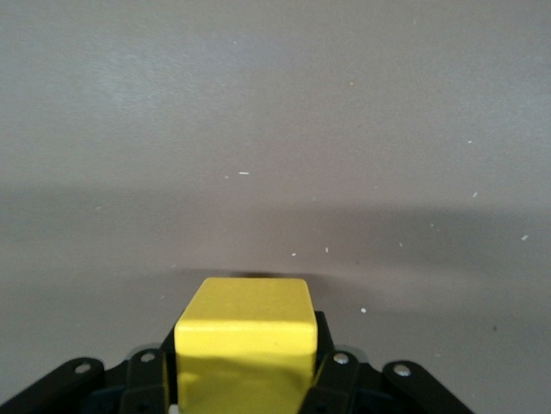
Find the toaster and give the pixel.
I don't see any toaster in this image.
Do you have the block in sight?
Yes.
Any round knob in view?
No.
